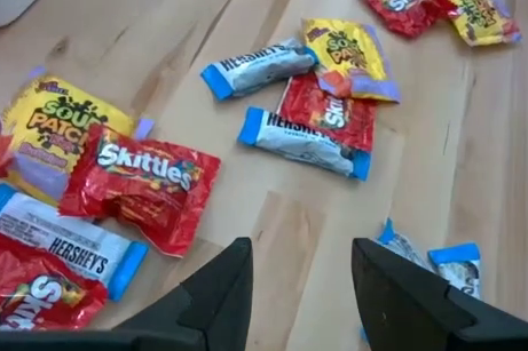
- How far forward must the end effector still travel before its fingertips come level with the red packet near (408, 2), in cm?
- Estimated 27.9 cm.
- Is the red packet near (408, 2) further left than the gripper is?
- Nope
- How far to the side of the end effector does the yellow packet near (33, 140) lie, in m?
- About 0.144 m to the left.
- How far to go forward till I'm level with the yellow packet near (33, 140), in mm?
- 108 mm or so.
